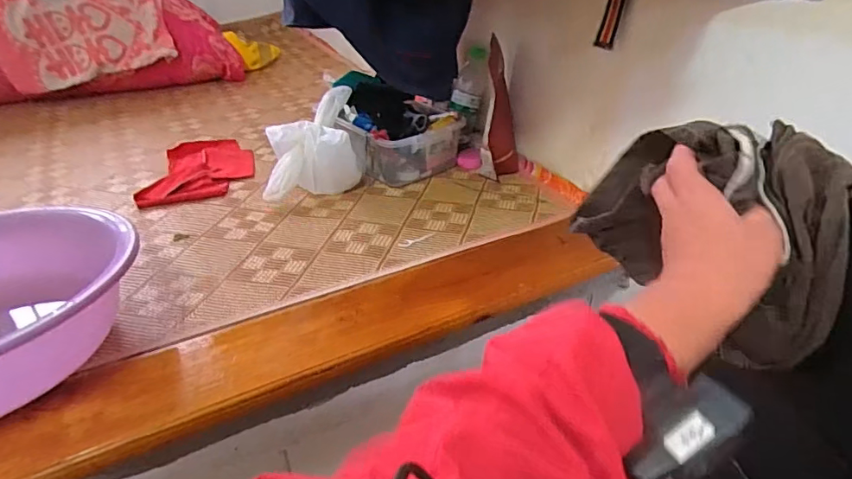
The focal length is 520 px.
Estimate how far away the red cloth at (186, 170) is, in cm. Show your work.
Edges: (132, 195), (253, 176)
Physical size ≈ 24.9 cm
Size in the image = √((253 - 132)² + (195 - 176)²) = 122 px
Distance from the camera = focal length · physical size / size in the image = 520 · 24.9 / 122 = 106.1 cm
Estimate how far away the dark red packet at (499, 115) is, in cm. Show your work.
Edges: (496, 35), (491, 179)
Physical size ≈ 27.0 cm
Size in the image = √((496 - 491)² + (179 - 35)²) = 144 px
Distance from the camera = focal length · physical size / size in the image = 520 · 27.0 / 144 = 97.5 cm
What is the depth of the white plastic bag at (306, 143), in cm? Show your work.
Edges: (331, 87), (331, 195)
Physical size ≈ 20.2 cm
Size in the image = 195 - 87 = 108 px
Distance from the camera = focal length · physical size / size in the image = 520 · 20.2 / 108 = 97.3 cm
